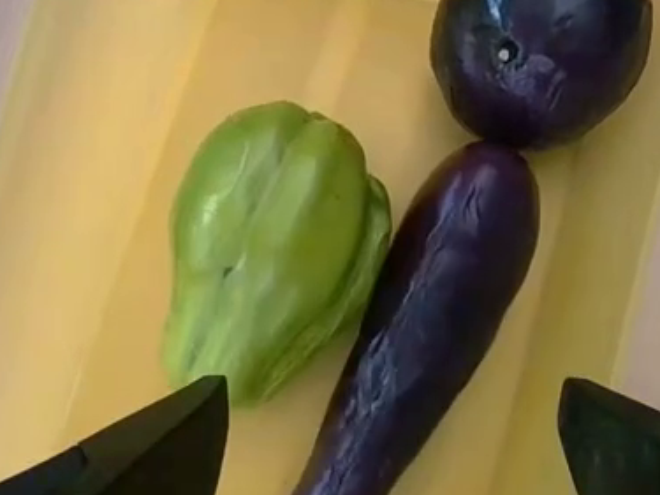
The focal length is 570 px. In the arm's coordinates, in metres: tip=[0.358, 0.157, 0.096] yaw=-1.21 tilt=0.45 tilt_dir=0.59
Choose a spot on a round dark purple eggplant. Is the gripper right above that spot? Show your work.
Round dark purple eggplant: pixel (541, 53)
Spot straight below the gripper: (406, 381)
Error right in the image: about 0.040 m
Error up in the image: about 0.096 m
Image right, in the arm's axes = (cos(yaw), sin(yaw)) = (cos(-1.21), sin(-1.21)) = (0.353, -0.936)
Image up, in the arm's axes = (-sin(yaw), cos(yaw)) = (0.936, 0.353)
Move = error right * image right + error up * image up = 0.040 * (0.353, -0.936) + 0.096 * (0.936, 0.353) = (0.104, -0.004) m
Target = tip + move = (0.358, 0.157) + (0.104, -0.004) = (0.462, 0.153) m
Distance to move = sqrt(0.104^2 + (-0.004)^2) = 0.104 m
Lined up (within 0.02 m)? 0.104 >= 0.02, so no
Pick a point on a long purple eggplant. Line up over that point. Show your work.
Long purple eggplant: pixel (423, 354)
Spot straight below the gripper: (406, 381)
Error right in the image: about 0.005 m
Error up in the image: about 0.009 m
Image right, in the arm's axes = (cos(yaw), sin(yaw)) = (cos(-1.21), sin(-1.21)) = (0.353, -0.936)
Image up, in the arm's axes = (-sin(yaw), cos(yaw)) = (0.936, 0.353)
Move = error right * image right + error up * image up = 0.005 * (0.353, -0.936) + 0.009 * (0.936, 0.353) = (0.010, -0.002) m
Target = tip + move = (0.358, 0.157) + (0.010, -0.002) = (0.368, 0.155) m
Distance to move = sqrt(0.010^2 + (-0.002)^2) = 0.010 m
Already lined up (within 0.02 m)? 0.010 < 0.02, so yes
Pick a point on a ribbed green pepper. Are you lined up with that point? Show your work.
Ribbed green pepper: pixel (275, 242)
Spot straight below the gripper: (406, 381)
Error right in the image: about -0.036 m
Error up in the image: about 0.040 m
Image right, in the arm's axes = (cos(yaw), sin(yaw)) = (cos(-1.21), sin(-1.21)) = (0.353, -0.936)
Image up, in the arm's axes = (-sin(yaw), cos(yaw)) = (0.936, 0.353)
Move = error right * image right + error up * image up = -0.036 * (0.353, -0.936) + 0.040 * (0.936, 0.353) = (0.025, 0.048) m
Target = tip + move = (0.358, 0.157) + (0.025, 0.048) = (0.383, 0.205) m
Distance to move = sqrt(0.025^2 + 0.048^2) = 0.054 m
Lined up (within 0.02 m)? 0.054 >= 0.02, so no
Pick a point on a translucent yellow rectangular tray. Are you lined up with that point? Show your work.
Translucent yellow rectangular tray: pixel (46, 242)
Spot straight below the gripper: (406, 381)
Error right in the image: about -0.145 m
Error up in the image: about 0.054 m
Image right, in the arm's axes = (cos(yaw), sin(yaw)) = (cos(-1.21), sin(-1.21)) = (0.353, -0.936)
Image up, in the arm's axes = (-sin(yaw), cos(yaw)) = (0.936, 0.353)
Move = error right * image right + error up * image up = -0.145 * (0.353, -0.936) + 0.054 * (0.936, 0.353) = (-0.001, 0.155) m
Target = tip + move = (0.358, 0.157) + (-0.001, 0.155) = (0.357, 0.312) m
Distance to move = sqrt((-0.001)^2 + 0.155^2) = 0.155 m
Lined up (within 0.02 m)? 0.155 >= 0.02, so no
